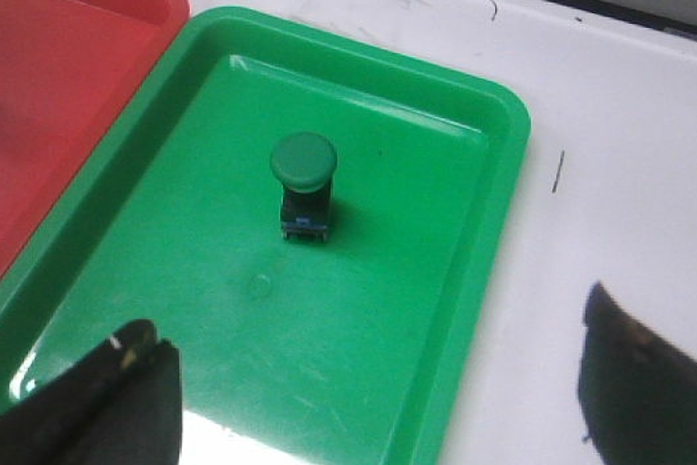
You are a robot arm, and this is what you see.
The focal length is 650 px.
(1) Align with the green button: left or right?
Solution: left
(2) From the tips of the fingers, how far forward along the approach axis is the green button? (in mm)
Solution: 249 mm
